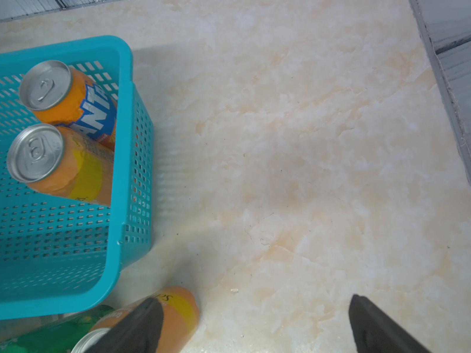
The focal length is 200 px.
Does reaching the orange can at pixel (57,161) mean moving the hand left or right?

left

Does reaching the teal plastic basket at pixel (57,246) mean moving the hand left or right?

left

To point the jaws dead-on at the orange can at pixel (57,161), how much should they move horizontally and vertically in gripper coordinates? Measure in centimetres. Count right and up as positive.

-18.0, 2.8

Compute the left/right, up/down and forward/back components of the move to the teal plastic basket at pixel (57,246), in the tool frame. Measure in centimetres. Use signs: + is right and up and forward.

-28.7, -11.0, 15.2

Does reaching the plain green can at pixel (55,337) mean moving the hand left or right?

left

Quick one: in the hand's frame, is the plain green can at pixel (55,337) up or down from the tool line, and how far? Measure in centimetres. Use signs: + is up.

-11.0

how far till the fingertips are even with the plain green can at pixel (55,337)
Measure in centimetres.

4.1

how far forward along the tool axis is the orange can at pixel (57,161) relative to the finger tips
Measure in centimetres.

10.4

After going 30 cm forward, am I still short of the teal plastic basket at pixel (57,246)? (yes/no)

No.

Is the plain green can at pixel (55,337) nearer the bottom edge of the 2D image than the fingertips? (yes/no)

Yes.

